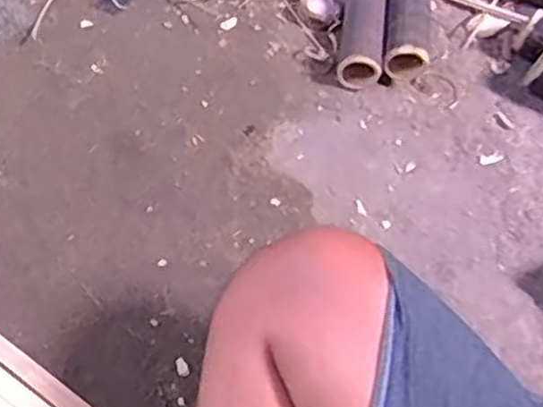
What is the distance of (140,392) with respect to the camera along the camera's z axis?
2.254 feet

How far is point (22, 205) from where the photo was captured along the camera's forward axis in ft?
2.52

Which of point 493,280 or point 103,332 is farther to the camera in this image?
point 493,280

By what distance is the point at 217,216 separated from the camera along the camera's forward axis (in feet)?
2.71

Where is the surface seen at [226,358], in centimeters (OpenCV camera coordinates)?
(-3.7, 11.9, 55.4)

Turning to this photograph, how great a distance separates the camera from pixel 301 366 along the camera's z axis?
52.7cm

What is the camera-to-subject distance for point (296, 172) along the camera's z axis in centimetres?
87.7

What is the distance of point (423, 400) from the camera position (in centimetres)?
52.2

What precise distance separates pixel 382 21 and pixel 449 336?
57.6cm

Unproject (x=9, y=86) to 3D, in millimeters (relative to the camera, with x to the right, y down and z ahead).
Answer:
(-340, -152, 850)

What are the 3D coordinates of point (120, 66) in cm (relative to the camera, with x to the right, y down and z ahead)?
(-20.4, -18.6, 91.7)

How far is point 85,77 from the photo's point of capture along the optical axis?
0.89m

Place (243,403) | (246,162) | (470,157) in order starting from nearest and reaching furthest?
1. (243,403)
2. (246,162)
3. (470,157)

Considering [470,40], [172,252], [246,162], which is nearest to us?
[172,252]

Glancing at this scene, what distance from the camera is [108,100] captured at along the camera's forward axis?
34.71 inches

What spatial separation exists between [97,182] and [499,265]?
474 mm

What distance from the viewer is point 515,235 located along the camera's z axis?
0.92 meters

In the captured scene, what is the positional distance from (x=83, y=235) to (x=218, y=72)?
32.0 cm

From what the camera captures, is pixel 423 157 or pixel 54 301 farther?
pixel 423 157

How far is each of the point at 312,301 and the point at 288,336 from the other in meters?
0.03

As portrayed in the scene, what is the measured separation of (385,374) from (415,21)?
2.109 ft

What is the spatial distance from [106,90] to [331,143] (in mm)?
298

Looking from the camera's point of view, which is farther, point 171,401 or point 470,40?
point 470,40
